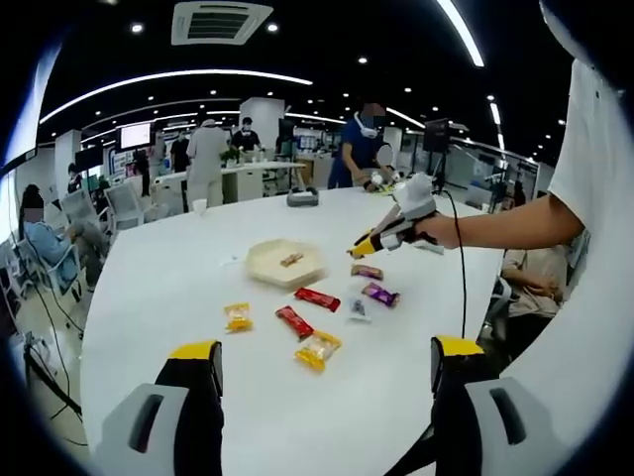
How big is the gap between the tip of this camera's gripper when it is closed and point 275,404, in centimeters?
21.0

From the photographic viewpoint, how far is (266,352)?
30.9 centimetres

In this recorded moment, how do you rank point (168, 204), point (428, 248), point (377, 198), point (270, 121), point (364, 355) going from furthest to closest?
point (270, 121) > point (168, 204) > point (377, 198) > point (428, 248) > point (364, 355)

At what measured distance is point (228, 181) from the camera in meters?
2.78

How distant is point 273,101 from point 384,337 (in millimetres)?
6388

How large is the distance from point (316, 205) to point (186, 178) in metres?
1.90

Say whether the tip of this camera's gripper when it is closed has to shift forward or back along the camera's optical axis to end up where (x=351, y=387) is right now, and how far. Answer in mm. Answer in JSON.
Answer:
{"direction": "forward", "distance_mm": 135}

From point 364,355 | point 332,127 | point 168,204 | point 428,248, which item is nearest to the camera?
point 364,355

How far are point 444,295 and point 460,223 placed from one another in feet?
0.75

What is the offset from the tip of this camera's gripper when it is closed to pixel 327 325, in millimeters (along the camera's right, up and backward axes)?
(12, -104, -252)

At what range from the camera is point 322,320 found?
1.267ft

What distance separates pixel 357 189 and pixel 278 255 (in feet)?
3.73

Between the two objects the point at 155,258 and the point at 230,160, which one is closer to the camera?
the point at 155,258

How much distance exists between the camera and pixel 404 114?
484.9 centimetres

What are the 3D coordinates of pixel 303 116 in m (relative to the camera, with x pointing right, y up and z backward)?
(-0.568, 3.809, -5.452)

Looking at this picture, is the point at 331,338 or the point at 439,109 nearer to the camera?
the point at 331,338

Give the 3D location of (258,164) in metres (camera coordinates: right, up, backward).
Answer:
(-1.116, 1.377, -3.332)

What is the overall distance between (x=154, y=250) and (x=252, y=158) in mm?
3574

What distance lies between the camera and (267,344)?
325mm

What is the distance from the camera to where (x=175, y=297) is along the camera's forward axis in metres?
0.39

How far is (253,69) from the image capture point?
2798 millimetres

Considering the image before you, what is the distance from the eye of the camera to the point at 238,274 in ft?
1.65

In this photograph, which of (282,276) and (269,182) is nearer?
(282,276)

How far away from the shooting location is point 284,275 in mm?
511

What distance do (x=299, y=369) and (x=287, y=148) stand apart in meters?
4.17

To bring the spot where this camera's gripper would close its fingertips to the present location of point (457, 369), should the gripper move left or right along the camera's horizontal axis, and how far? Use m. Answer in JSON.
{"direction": "right", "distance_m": 0.062}

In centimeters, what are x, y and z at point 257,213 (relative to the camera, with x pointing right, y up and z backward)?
(-30.4, 14.0, -93.6)
